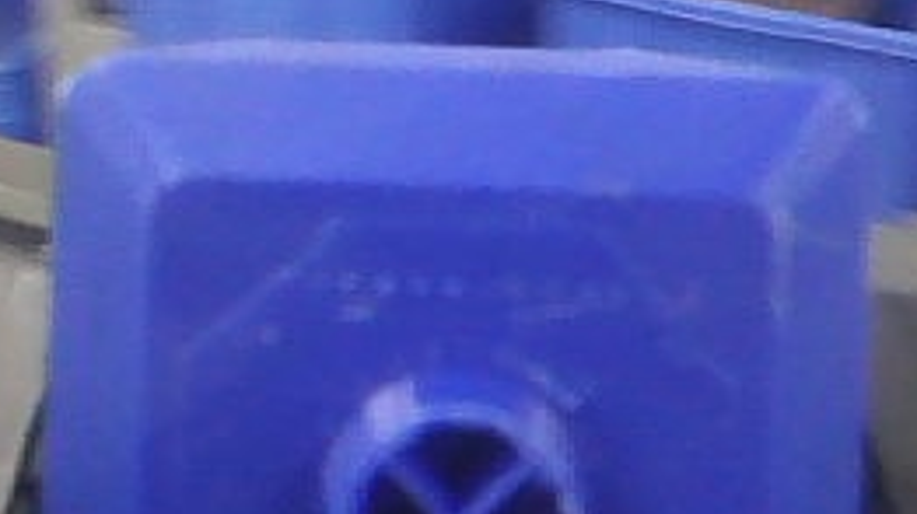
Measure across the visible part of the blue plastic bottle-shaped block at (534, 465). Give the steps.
Physical size ≈ 4.5 cm
Opposite edges: (46, 451), (861, 475)
Apparent size = √((861 − 46)² + (475 − 451)²) = 815 px
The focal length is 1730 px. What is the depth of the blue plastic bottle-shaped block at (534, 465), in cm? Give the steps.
Distance from the camera = focal length × physical size ÷ apparent size = 1730 × 4.5 ÷ 815 = 9.6 cm
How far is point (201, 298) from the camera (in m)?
0.09
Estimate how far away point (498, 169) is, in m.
0.09
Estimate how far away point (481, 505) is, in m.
0.09
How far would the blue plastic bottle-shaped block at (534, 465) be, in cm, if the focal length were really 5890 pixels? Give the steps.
Distance from the camera = focal length × physical size ÷ apparent size = 5890 × 4.5 ÷ 815 = 32.5 cm
